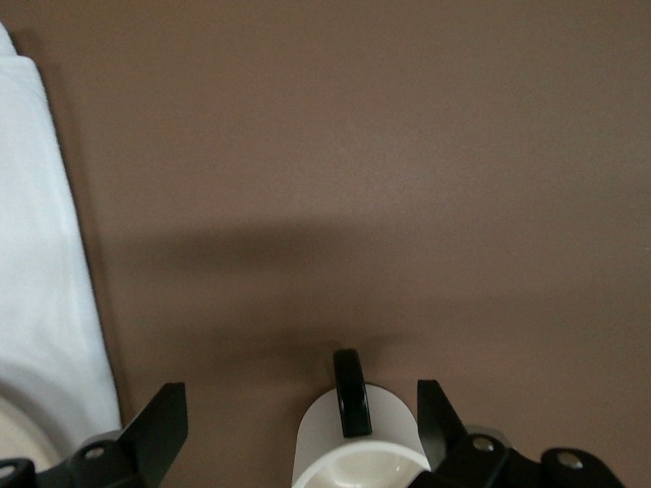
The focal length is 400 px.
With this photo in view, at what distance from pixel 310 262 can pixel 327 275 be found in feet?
0.05

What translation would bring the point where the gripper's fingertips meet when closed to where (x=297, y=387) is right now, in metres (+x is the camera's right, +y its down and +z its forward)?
(-0.011, 0.043, 0.119)

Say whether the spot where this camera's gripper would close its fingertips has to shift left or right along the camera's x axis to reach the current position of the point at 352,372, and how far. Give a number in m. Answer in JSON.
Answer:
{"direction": "right", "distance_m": 0.025}

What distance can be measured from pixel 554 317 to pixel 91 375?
1.093 ft

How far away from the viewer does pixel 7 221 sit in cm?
26.4

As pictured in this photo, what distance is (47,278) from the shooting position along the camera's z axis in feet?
0.88

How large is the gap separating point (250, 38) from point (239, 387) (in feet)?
0.80

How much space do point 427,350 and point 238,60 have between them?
0.24 m

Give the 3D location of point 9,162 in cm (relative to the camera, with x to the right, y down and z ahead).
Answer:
(-21.3, -5.6, 26.1)

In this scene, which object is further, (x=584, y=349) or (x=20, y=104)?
(x=584, y=349)

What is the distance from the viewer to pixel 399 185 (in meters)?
0.27

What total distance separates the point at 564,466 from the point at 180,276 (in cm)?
24.4

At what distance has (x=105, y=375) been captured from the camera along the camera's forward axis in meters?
0.28

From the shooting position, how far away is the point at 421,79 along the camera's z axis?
26.7 centimetres

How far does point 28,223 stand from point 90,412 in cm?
13.8

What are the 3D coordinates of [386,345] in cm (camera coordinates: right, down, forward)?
(4.2, 7.1, 28.2)

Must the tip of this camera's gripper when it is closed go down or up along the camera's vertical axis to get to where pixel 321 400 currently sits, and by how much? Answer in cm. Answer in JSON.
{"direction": "down", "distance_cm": 5.0}

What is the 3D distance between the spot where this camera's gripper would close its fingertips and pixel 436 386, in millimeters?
56

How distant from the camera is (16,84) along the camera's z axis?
25.8cm

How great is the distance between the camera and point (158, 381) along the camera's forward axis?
0.28m

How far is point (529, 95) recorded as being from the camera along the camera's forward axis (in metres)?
0.27

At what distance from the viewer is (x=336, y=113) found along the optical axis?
268 mm

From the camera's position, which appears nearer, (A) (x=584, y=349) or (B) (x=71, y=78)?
(B) (x=71, y=78)

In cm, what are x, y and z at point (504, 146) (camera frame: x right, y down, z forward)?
(12.2, -6.9, 27.2)
